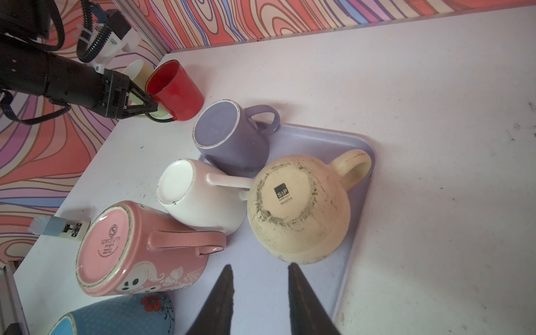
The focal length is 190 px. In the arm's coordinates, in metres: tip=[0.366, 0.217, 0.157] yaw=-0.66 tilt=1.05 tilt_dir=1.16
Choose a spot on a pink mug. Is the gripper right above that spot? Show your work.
Pink mug: pixel (130, 249)
Going straight down, the gripper lands at: (305, 279)
Error right in the image ≈ -0.138 m
Error up in the image ≈ 0.022 m
Image right, in the arm's axes = (cos(yaw), sin(yaw)) = (cos(-0.66), sin(-0.66)) = (0.790, -0.613)
Image up, in the arm's axes = (-sin(yaw), cos(yaw)) = (0.613, 0.790)
Move = error right × image right + error up × image up = -0.138 × (0.790, -0.613) + 0.022 × (0.613, 0.790) = (-0.096, 0.102) m
Target = tip + move = (0.366, 0.217) + (-0.096, 0.102) = (0.270, 0.319) m
Distance to move = √((-0.096)² + 0.102²) = 0.140 m
Lined up (within 0.02 m)? 0.140 ≥ 0.02, so no
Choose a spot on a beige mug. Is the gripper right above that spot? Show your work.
Beige mug: pixel (299, 208)
Going straight down, the gripper lands at: (305, 279)
Error right in the image ≈ 0.017 m (measured in the arm's xy plane; from this camera angle, the point appears left of the landing spot)
Error up in the image ≈ 0.045 m
Image right, in the arm's axes = (cos(yaw), sin(yaw)) = (cos(-0.66), sin(-0.66)) = (0.790, -0.613)
Image up, in the arm's axes = (-sin(yaw), cos(yaw)) = (0.613, 0.790)
Move = error right × image right + error up × image up = 0.017 × (0.790, -0.613) + 0.045 × (0.613, 0.790) = (0.041, 0.025) m
Target = tip + move = (0.366, 0.217) + (0.041, 0.025) = (0.407, 0.242) m
Distance to move = √(0.041² + 0.025²) = 0.048 m
Lined up (within 0.02 m)? 0.048 ≥ 0.02, so no
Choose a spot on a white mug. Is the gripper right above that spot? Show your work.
White mug: pixel (197, 197)
Going straight down, the gripper lands at: (305, 279)
Error right in the image ≈ -0.087 m
Error up in the image ≈ 0.070 m
Image right, in the arm's axes = (cos(yaw), sin(yaw)) = (cos(-0.66), sin(-0.66)) = (0.790, -0.613)
Image up, in the arm's axes = (-sin(yaw), cos(yaw)) = (0.613, 0.790)
Move = error right × image right + error up × image up = -0.087 × (0.790, -0.613) + 0.070 × (0.613, 0.790) = (-0.026, 0.109) m
Target = tip + move = (0.366, 0.217) + (-0.026, 0.109) = (0.340, 0.326) m
Distance to move = √((-0.026)² + 0.109²) = 0.112 m
Lined up (within 0.02 m)? 0.112 ≥ 0.02, so no
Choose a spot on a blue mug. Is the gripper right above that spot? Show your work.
Blue mug: pixel (116, 316)
Going straight down, the gripper lands at: (305, 279)
Error right in the image ≈ -0.192 m
Error up in the image ≈ -0.031 m
Image right, in the arm's axes = (cos(yaw), sin(yaw)) = (cos(-0.66), sin(-0.66)) = (0.790, -0.613)
Image up, in the arm's axes = (-sin(yaw), cos(yaw)) = (0.613, 0.790)
Move = error right × image right + error up × image up = -0.192 × (0.790, -0.613) + (-0.031) × (0.613, 0.790) = (-0.171, 0.093) m
Target = tip + move = (0.366, 0.217) + (-0.171, 0.093) = (0.195, 0.310) m
Distance to move = √((-0.171)² + 0.093²) = 0.195 m
Lined up (within 0.02 m)? 0.195 ≥ 0.02, so no
